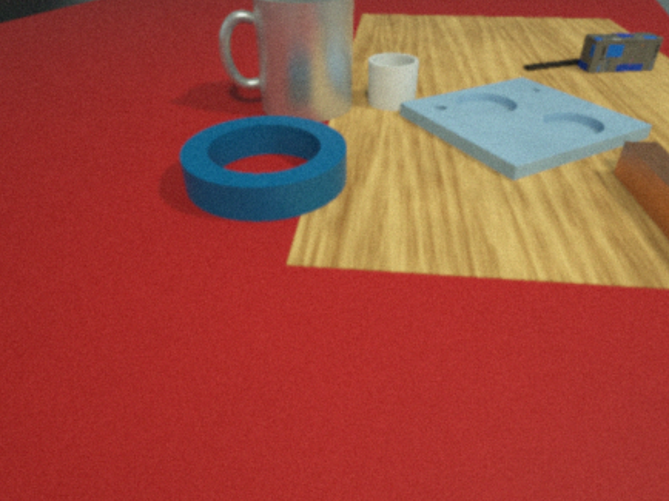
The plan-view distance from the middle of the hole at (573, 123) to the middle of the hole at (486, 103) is 74 millimetres.
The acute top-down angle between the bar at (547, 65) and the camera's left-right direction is 19 deg.
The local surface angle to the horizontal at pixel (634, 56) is 90 deg.
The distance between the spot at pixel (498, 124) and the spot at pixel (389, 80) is 104 millimetres.
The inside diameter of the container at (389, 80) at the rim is 39 millimetres.
